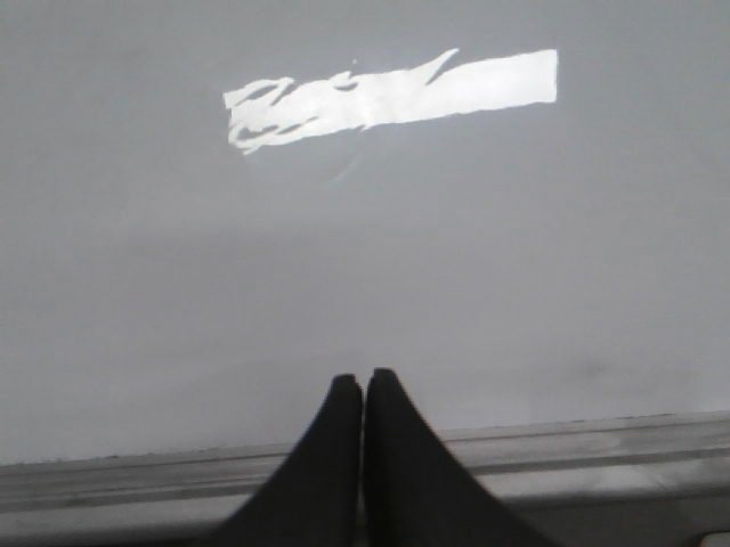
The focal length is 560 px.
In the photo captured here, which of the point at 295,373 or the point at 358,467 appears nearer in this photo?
the point at 358,467

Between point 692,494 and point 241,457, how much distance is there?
0.390 feet

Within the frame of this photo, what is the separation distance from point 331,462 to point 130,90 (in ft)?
0.46

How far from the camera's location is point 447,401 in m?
0.17

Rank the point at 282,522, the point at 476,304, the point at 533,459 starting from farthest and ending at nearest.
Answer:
1. the point at 476,304
2. the point at 533,459
3. the point at 282,522

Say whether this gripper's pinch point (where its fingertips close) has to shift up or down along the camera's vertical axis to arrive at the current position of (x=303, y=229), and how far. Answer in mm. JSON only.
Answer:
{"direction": "up", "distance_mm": 42}

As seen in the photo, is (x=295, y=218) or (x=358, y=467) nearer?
(x=358, y=467)

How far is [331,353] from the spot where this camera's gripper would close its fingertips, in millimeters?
54

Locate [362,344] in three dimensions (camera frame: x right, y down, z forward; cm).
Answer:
(-0.2, 2.6, 17.1)

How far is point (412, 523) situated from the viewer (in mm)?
65

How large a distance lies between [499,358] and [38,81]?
163mm

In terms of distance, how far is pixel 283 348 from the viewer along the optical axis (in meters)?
0.17

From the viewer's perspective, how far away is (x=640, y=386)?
16.9 centimetres

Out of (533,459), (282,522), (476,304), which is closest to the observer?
(282,522)

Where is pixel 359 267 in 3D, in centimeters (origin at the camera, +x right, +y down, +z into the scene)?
(-0.3, 0.2, 17.6)

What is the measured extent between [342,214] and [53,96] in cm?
9.5

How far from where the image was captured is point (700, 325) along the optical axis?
0.574 ft

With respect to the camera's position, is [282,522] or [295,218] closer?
[282,522]

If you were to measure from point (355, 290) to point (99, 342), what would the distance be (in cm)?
7.9

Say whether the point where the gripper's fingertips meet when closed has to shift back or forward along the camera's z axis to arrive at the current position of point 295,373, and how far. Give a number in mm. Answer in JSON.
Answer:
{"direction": "forward", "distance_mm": 50}

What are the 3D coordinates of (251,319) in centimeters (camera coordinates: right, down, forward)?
(-3.6, 1.8, 17.3)

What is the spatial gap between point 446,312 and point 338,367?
0.124 ft

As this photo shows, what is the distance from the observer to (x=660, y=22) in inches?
7.18

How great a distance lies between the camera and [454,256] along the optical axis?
17.7cm

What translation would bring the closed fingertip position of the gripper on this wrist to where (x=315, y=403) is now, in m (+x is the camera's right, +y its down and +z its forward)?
(-0.017, 0.011, 0.051)

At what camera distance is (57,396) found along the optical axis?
16.5cm

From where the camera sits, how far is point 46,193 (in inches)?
6.80
